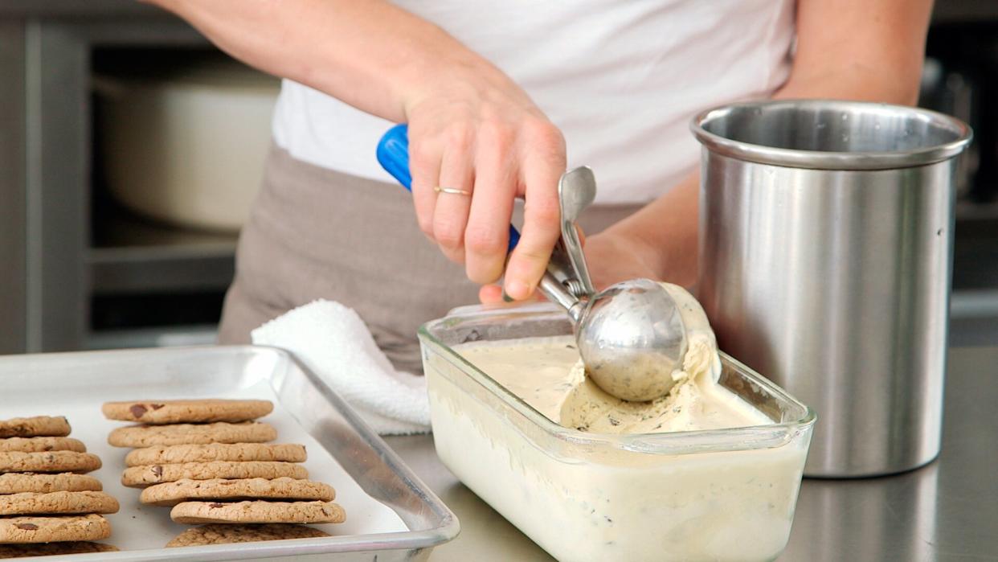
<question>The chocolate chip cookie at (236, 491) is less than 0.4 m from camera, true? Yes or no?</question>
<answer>no</answer>
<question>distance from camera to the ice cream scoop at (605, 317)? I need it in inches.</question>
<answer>Close to 41 in.</answer>
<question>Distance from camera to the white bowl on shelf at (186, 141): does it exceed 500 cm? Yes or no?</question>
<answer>no</answer>
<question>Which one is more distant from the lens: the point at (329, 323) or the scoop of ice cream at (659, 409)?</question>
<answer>I think the point at (329, 323).</answer>
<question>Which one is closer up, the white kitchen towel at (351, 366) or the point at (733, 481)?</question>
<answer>It's the point at (733, 481).</answer>
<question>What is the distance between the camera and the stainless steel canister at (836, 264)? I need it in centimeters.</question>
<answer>102 cm, roughly.</answer>
